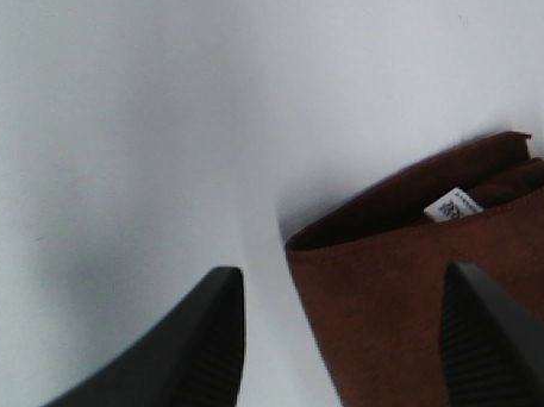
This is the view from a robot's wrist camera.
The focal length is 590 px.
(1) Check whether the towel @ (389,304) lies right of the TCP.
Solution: yes
